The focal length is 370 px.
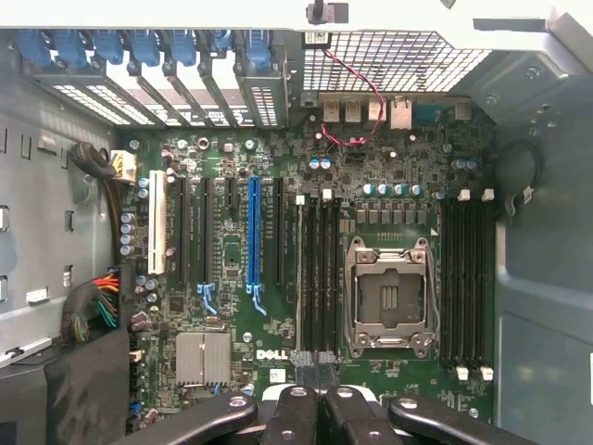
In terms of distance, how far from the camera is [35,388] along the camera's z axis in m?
0.193

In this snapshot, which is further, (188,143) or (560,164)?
(188,143)

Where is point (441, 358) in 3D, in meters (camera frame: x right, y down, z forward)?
(0.125, 0.113, 0.311)

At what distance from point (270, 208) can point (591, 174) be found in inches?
8.77

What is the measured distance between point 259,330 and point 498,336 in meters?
0.203

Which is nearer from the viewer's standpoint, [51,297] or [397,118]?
[51,297]

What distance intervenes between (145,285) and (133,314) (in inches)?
1.15

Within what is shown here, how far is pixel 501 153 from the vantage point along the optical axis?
30.4 cm

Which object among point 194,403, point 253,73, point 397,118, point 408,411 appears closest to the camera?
point 408,411

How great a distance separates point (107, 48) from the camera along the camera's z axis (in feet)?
0.645

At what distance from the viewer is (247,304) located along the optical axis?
0.315m

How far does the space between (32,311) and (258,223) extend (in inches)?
6.54

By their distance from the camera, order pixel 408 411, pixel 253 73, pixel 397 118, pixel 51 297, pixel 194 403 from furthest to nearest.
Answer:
pixel 194 403 > pixel 397 118 > pixel 51 297 > pixel 253 73 > pixel 408 411

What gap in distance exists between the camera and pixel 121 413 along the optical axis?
278 mm

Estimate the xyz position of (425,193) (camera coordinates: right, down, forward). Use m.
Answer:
(0.113, -0.029, 0.316)

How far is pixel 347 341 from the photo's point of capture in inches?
12.31

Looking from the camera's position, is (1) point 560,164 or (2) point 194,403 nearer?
(1) point 560,164

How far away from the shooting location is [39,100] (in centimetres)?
22.5

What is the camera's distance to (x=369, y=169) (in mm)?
317

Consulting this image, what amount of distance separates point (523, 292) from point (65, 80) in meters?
0.346

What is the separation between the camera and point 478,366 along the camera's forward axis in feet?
0.996

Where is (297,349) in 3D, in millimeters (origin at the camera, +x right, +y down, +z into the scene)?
(2, 102, 304)

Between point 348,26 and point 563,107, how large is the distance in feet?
0.511
